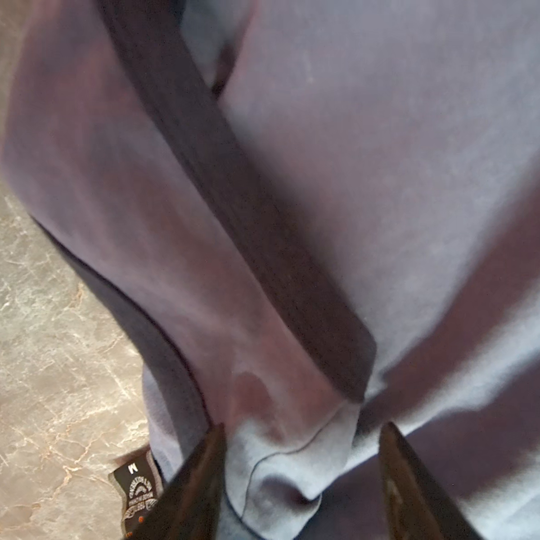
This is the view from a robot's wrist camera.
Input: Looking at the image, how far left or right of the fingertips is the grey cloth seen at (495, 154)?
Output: right by 0.051 m
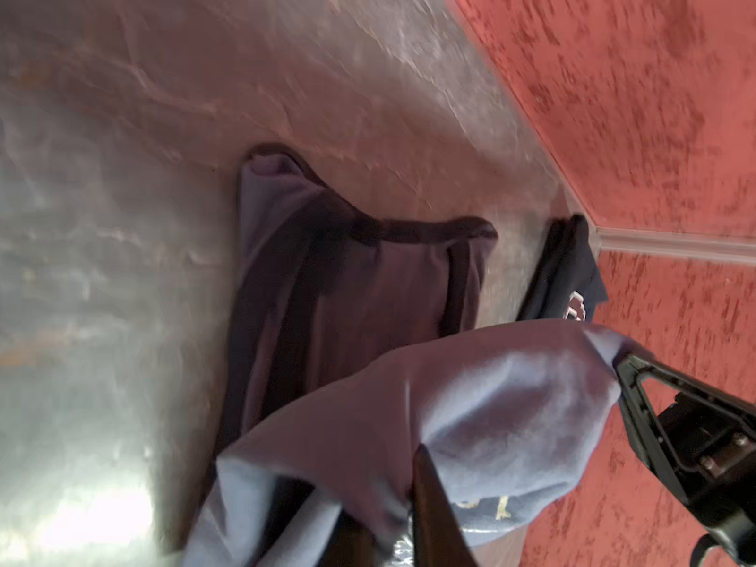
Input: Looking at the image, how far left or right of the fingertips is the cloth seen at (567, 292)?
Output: right by 0.231 m
